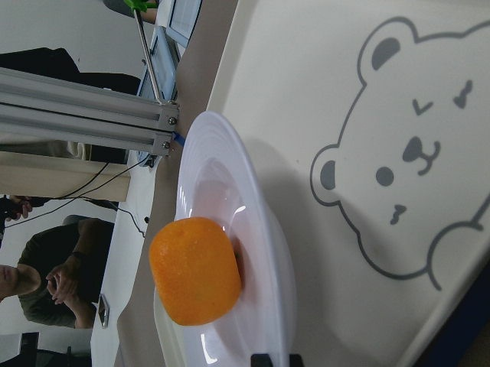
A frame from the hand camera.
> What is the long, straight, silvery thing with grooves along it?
A metal rail or beam
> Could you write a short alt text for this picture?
A robot's camera looks over a workspace with an orange item in a white dish beside a tray decorated with a cartoon bear.
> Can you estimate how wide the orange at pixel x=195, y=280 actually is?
Somewhere near 5.0 cm.
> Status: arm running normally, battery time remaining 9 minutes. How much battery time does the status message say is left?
9 minutes
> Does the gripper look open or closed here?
Can't tell, too little is visible
